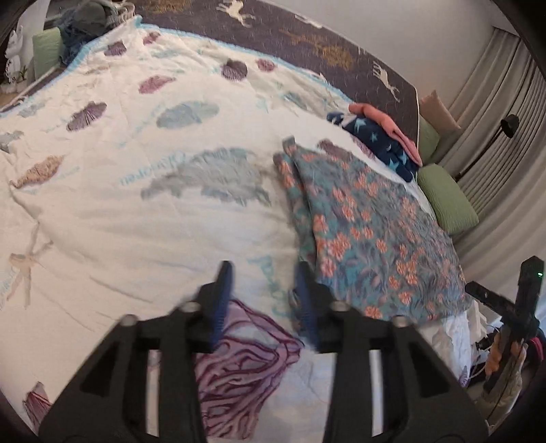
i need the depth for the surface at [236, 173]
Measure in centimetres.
22 centimetres
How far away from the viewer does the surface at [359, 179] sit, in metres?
0.32 metres
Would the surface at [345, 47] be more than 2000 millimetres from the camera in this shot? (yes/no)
no
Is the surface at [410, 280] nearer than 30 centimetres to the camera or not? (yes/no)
yes
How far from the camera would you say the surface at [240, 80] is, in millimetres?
623 millimetres
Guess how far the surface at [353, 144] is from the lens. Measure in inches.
18 inches
